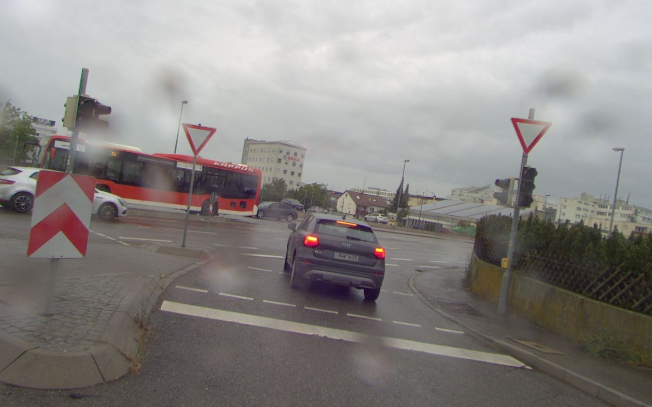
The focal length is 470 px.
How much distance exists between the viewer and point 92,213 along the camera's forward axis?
4.31 m

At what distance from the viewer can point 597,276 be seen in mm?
8009

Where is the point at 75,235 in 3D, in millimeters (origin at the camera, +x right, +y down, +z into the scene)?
(-2285, 278, 4198)

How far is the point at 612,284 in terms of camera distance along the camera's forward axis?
790 centimetres

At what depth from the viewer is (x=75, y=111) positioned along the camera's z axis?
8.28 meters

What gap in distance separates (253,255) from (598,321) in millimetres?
8643

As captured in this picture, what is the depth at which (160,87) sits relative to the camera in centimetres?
1072

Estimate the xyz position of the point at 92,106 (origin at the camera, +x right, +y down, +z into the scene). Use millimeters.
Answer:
(-4080, -1628, 8013)

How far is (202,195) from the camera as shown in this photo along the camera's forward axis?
25913 mm

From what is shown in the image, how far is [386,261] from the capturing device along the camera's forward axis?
8841 millimetres

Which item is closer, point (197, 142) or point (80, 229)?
point (80, 229)

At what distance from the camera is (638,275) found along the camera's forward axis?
7.41 m

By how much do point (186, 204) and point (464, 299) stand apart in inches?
698

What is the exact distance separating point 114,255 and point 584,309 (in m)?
8.65

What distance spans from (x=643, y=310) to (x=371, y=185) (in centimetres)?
472

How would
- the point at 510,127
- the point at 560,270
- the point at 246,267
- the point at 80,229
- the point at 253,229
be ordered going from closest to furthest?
the point at 80,229 → the point at 560,270 → the point at 510,127 → the point at 246,267 → the point at 253,229

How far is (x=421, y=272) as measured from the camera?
55.9ft

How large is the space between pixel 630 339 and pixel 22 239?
36.3 feet

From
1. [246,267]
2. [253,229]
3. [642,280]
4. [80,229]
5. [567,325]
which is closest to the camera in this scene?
[80,229]

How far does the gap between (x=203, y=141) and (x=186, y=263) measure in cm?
304

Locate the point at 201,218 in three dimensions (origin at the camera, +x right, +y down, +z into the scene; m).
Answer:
(-6.35, 0.71, 23.65)

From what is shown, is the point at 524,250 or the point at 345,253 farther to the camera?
the point at 524,250

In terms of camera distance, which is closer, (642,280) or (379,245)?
(642,280)
